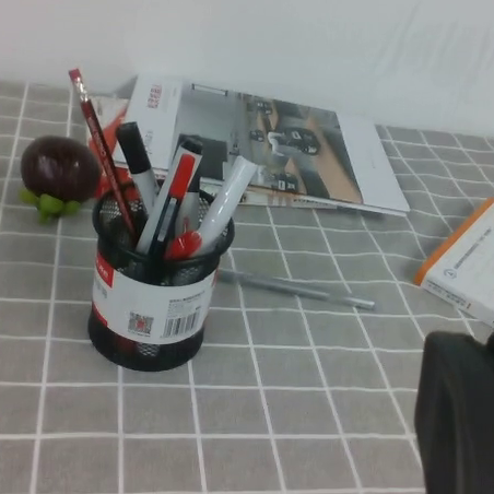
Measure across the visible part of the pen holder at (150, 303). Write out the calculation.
Physical span ≈ 7.7 cm
Edges: (94, 274), (209, 301)
Apparent span = √((209 − 94)² + (301 − 274)²) = 118 px
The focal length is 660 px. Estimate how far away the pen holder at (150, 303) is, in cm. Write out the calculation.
Depth = focal length × physical span / apparent span = 660 × 7.7 / 118 = 43.1 cm
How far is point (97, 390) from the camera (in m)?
0.430
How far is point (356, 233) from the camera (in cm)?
63.4
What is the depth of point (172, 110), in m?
0.716
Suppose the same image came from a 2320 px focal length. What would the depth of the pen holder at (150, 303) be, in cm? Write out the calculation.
Depth = focal length × physical span / apparent span = 2320 × 7.7 / 118 = 151.4 cm
